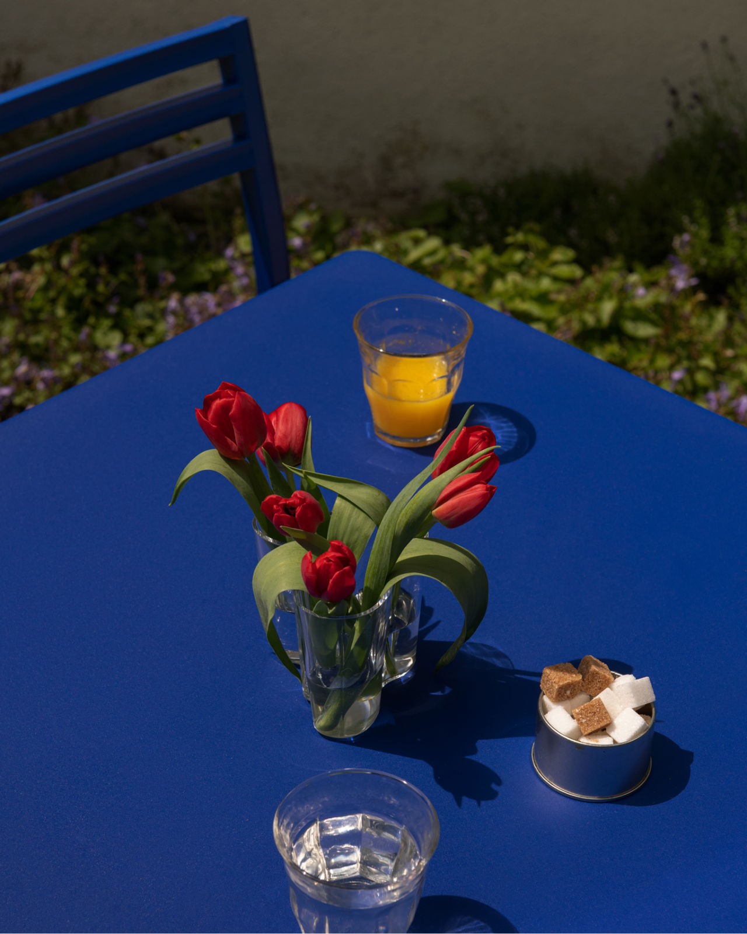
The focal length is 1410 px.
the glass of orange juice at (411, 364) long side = 0.123 m
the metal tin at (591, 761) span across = 0.073 m
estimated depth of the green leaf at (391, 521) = 0.848 m
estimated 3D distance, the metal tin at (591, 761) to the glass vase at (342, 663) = 0.162 m
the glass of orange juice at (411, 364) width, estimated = 0.082 m
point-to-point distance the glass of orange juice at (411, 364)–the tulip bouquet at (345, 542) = 0.286 m
